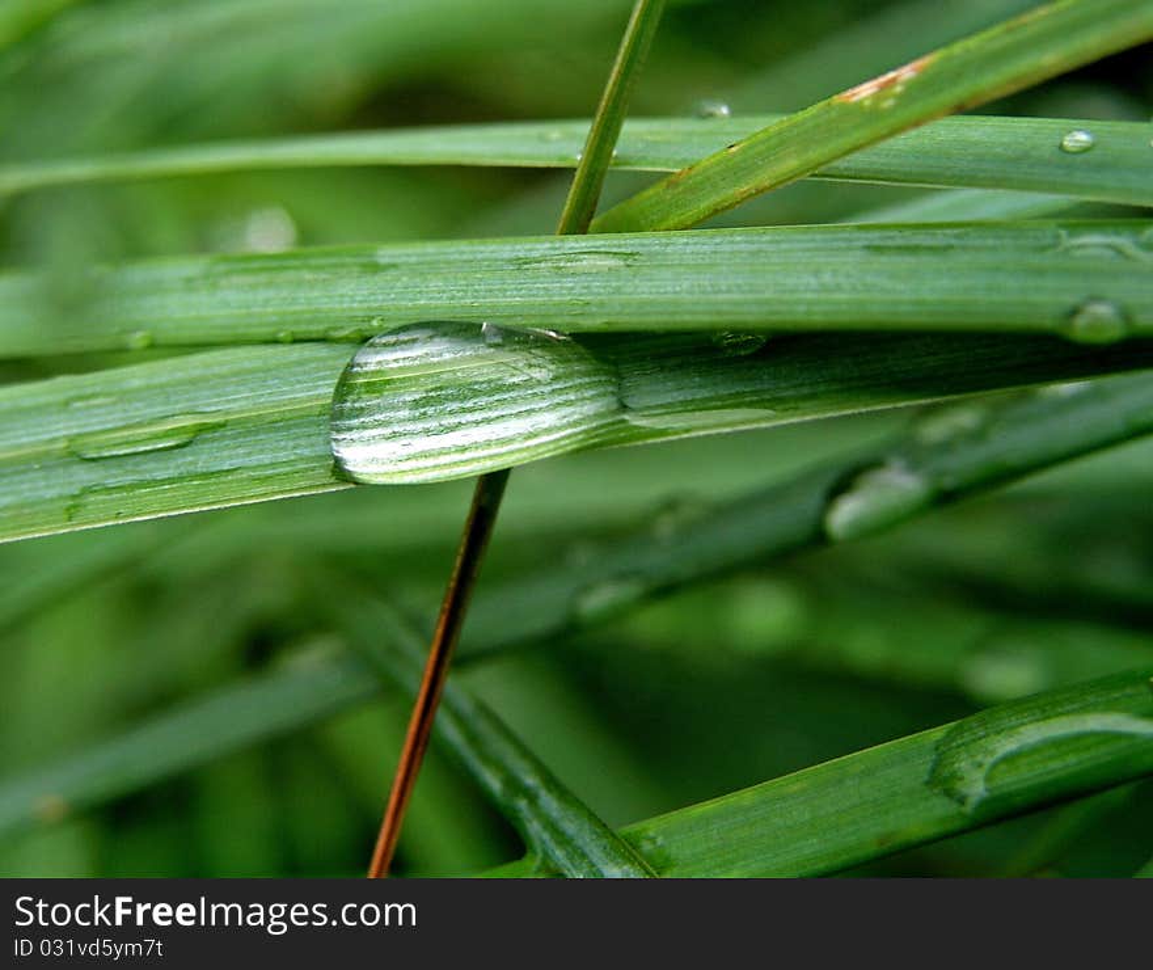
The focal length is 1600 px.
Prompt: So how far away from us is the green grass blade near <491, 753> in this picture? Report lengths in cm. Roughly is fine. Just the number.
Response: 6

